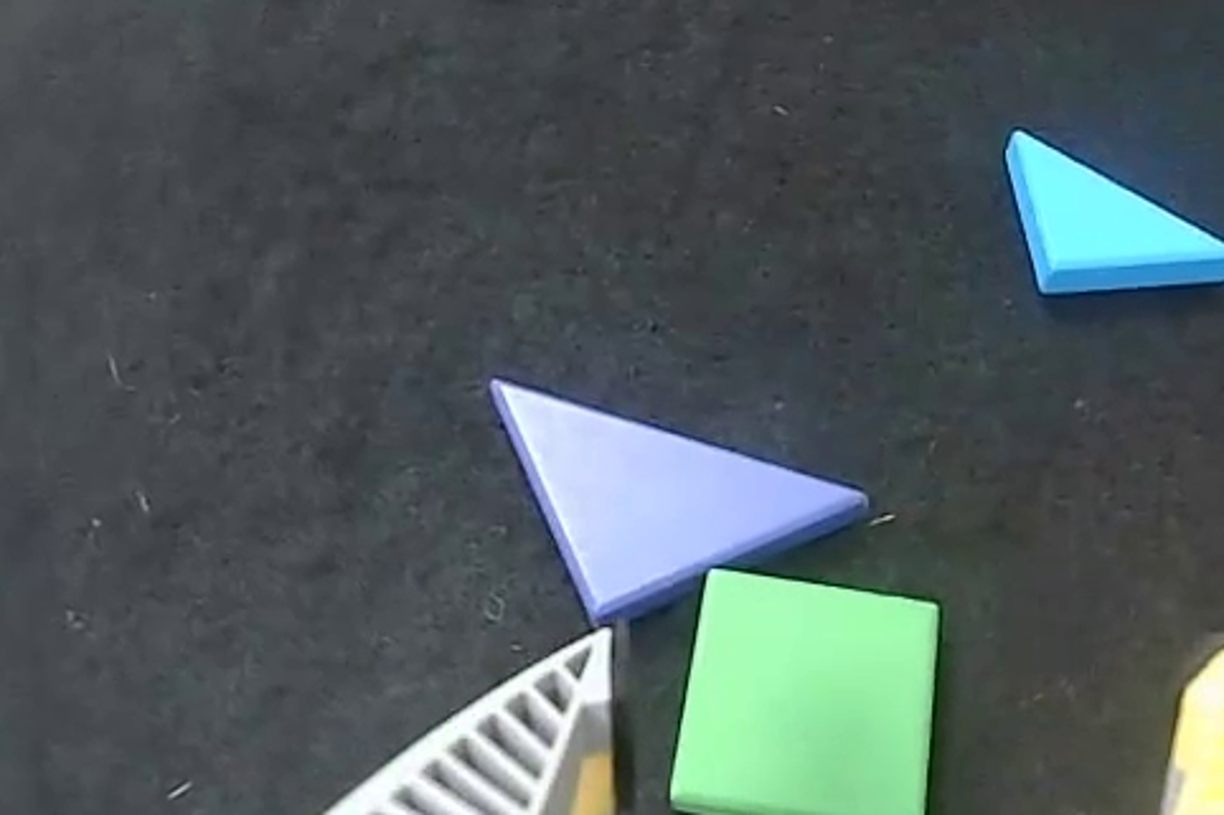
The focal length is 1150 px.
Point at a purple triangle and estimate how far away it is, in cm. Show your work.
Pixel: (661, 503)
Edge pixels: (626, 617), (683, 436)
Apparent span = sqrt((683 - 626)**2 + (617 - 436)**2) = 190 px
True span ~ 3.1 cm
Depth = focal length * true span / apparent span = 1150 * 3.1 / 190 = 18.8 cm
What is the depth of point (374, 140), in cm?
22.8
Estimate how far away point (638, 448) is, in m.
0.184
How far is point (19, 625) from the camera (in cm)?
18.2
